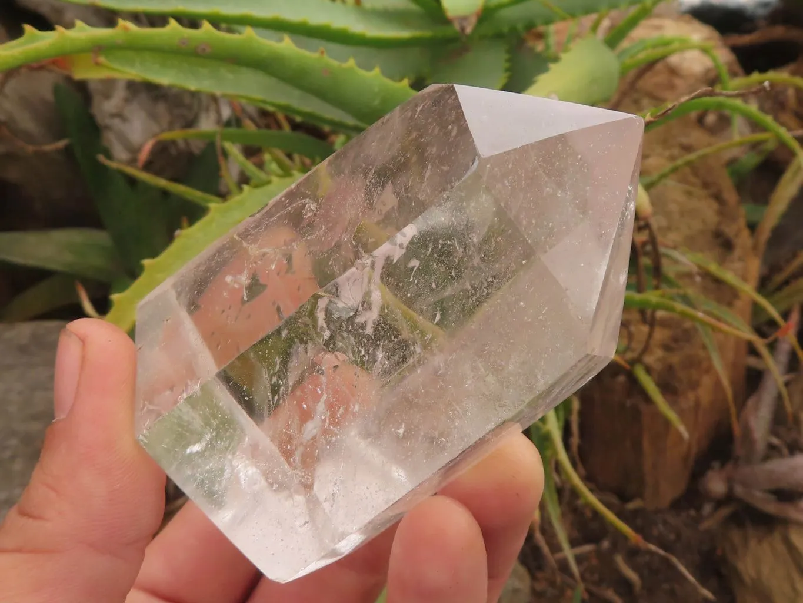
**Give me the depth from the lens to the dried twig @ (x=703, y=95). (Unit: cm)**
about 27.3 centimetres

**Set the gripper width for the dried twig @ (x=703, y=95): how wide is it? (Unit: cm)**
about 0.3 centimetres

